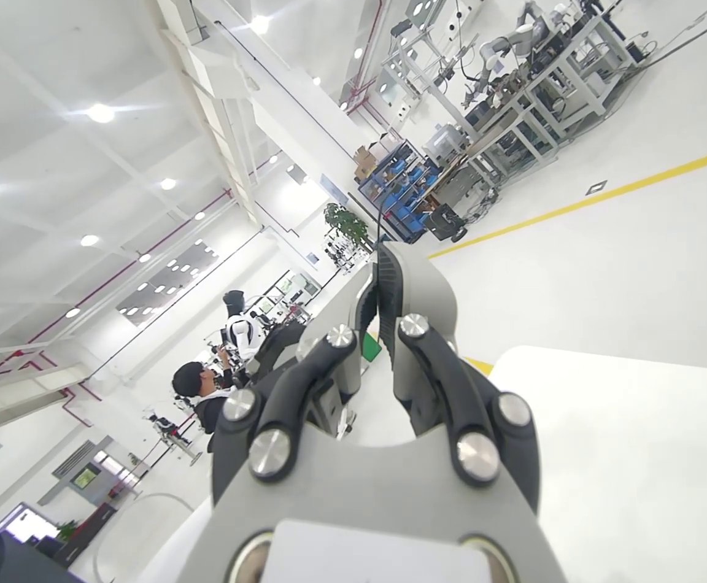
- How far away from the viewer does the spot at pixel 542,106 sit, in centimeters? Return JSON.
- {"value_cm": 274.9}
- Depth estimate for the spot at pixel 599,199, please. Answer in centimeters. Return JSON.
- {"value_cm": 172.5}
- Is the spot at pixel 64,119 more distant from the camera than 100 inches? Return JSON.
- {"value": true}
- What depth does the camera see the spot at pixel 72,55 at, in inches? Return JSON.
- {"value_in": 116.9}
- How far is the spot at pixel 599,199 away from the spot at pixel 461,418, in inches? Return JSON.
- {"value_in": 97.8}
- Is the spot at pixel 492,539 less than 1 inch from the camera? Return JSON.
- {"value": false}
